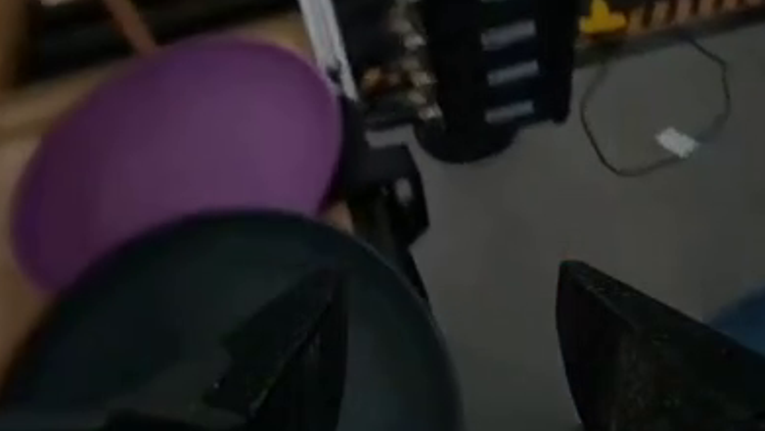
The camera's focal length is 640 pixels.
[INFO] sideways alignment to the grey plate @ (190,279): Left: 11.6 cm
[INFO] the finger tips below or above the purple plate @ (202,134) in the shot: Below
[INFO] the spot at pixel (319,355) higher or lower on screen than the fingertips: Lower
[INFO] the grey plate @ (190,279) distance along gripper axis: 18.0 cm
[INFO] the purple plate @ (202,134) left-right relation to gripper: Left
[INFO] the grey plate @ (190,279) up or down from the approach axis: Down
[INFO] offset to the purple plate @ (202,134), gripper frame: Left: 14.0 cm, down: 5.0 cm, forward: 29.2 cm
